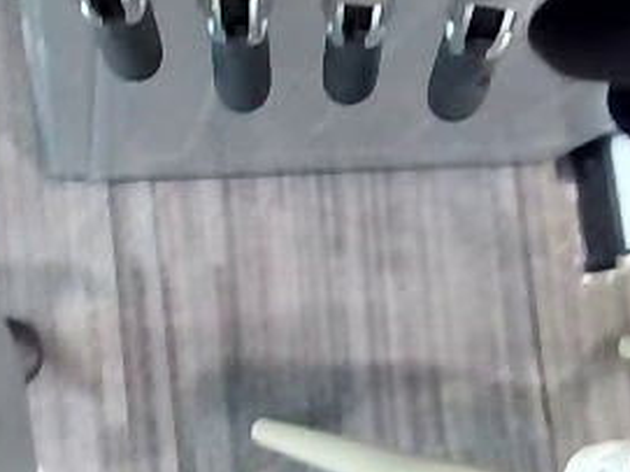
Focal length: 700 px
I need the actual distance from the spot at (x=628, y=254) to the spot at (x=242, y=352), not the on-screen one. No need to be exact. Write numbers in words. Four hundred fifteen millimetres
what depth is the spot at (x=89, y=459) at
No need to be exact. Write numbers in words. Five hundred sixty-three millimetres
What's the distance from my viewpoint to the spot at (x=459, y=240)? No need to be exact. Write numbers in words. Seven hundred five millimetres
